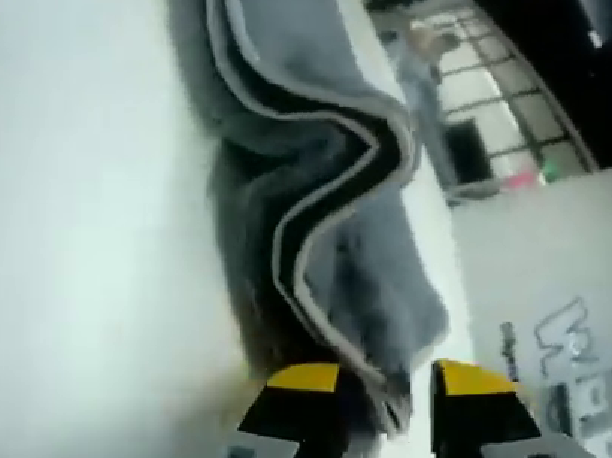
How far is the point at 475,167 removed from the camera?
130.78 inches

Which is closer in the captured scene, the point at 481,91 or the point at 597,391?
the point at 597,391

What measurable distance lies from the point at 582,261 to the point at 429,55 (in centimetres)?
234.8

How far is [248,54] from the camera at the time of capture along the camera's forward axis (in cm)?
10.2

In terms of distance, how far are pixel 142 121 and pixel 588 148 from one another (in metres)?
4.29

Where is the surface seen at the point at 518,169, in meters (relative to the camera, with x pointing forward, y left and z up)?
(3.141, -2.533, 0.726)

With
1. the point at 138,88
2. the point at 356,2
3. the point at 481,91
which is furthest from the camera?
the point at 481,91

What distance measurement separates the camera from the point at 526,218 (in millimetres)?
2286

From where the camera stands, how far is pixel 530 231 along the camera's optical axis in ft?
7.34

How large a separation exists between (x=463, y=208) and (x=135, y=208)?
2.98 m

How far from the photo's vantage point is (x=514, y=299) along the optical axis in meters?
2.18

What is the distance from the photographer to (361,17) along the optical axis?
18.77 inches

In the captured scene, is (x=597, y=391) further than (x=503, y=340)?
No

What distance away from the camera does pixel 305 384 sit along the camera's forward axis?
8.8cm

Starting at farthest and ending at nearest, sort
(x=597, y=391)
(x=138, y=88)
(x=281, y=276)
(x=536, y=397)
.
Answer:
(x=536, y=397)
(x=597, y=391)
(x=281, y=276)
(x=138, y=88)

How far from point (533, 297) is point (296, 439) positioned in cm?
279.7

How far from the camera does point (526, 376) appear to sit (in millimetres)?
1870

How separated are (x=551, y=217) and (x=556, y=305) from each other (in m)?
0.80

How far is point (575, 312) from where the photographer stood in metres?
1.82

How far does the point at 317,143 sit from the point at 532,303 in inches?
109.18

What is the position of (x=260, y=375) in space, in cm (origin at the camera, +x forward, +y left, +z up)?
(10.4, 1.8, -5.1)

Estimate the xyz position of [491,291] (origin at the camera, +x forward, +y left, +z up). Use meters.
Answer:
(2.318, -1.550, -0.560)

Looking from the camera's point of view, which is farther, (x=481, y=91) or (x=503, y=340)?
(x=481, y=91)
